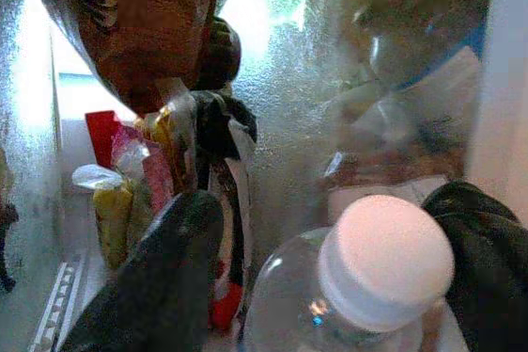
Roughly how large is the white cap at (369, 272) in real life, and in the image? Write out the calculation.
Physical size ≈ 2.9 cm
Edges: (331, 305), (433, 219)
Apparent size = √((433 - 331)² + (305 - 219)²) = 133 px
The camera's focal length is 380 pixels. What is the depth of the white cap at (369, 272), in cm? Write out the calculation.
Distance = focal length × physical size / apparent size = 380 × 2.9 / 133 = 8.3 cm
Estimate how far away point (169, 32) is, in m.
0.259
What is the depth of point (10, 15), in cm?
24.7
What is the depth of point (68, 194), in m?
0.436
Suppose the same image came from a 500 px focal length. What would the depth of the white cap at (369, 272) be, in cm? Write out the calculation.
Distance = focal length × physical size / apparent size = 500 × 2.9 / 133 = 10.9 cm
